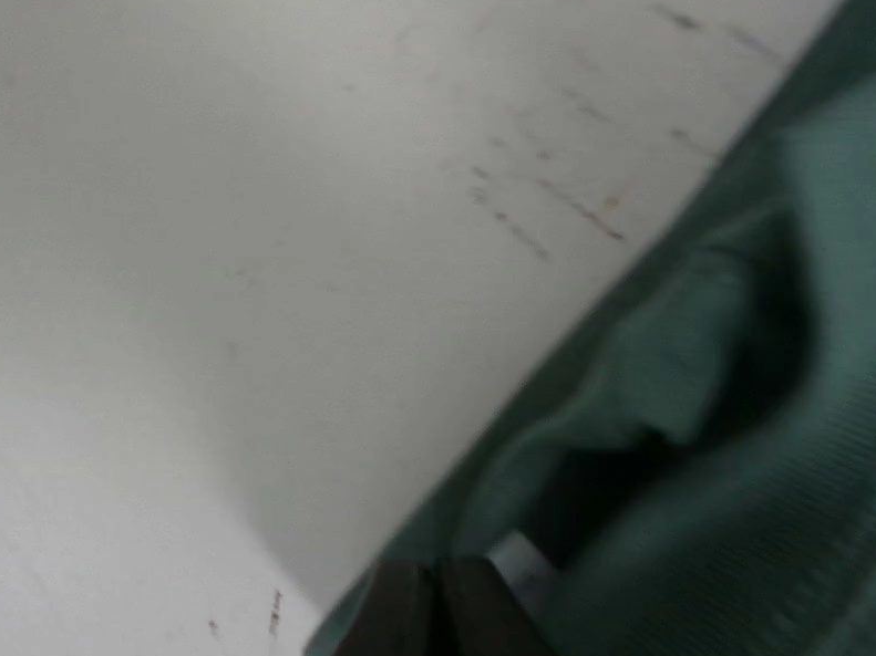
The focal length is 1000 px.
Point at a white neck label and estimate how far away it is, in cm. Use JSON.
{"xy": [527, 559], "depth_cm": 14.8}
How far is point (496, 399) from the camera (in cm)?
16.0
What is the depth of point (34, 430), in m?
0.200
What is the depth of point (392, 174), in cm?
17.2
